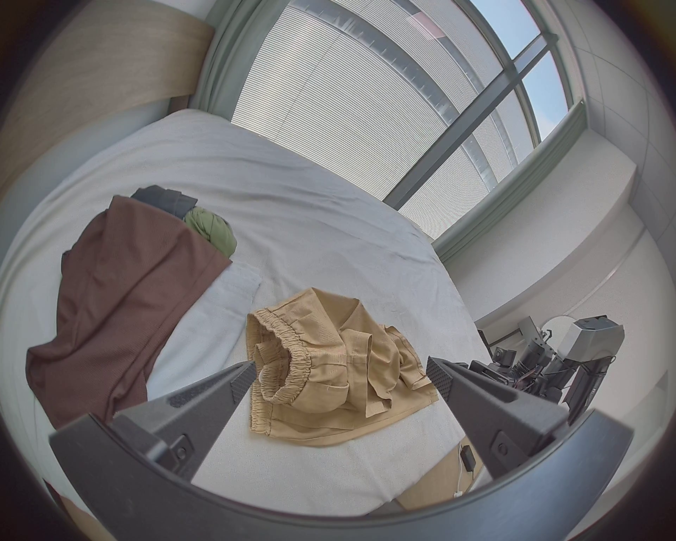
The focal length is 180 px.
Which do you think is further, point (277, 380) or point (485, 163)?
point (485, 163)

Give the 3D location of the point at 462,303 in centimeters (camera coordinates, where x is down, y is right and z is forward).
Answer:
(22.5, 85.5, 109.4)

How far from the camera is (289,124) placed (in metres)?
0.93

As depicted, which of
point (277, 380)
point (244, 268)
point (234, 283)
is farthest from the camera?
point (244, 268)

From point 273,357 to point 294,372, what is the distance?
78 mm

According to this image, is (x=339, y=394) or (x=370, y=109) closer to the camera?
(x=339, y=394)

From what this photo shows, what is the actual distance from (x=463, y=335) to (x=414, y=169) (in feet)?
4.17

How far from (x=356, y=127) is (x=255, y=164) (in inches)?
32.01

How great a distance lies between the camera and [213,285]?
0.26 m

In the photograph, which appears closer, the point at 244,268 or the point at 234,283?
the point at 234,283

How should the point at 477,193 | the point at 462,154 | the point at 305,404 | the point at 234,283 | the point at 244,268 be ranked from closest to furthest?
the point at 305,404
the point at 234,283
the point at 244,268
the point at 462,154
the point at 477,193

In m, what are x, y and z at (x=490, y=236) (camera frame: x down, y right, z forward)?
(-0.372, 1.669, 1.616)

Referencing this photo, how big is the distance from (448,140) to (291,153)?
1.17 metres

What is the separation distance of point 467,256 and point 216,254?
2.27 m

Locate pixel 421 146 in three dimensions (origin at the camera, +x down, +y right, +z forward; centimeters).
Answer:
(-97.5, 65.0, 118.3)

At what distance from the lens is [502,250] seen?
1.50 metres

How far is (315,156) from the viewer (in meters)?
1.13

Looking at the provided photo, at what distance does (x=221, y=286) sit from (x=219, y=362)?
0.392 ft

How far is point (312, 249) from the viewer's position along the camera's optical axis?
502 mm

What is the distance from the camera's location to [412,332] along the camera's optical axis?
1.779 ft

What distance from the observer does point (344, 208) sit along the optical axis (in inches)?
31.95

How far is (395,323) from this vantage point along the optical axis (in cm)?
52.1

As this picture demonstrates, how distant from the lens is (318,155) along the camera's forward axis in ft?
3.70
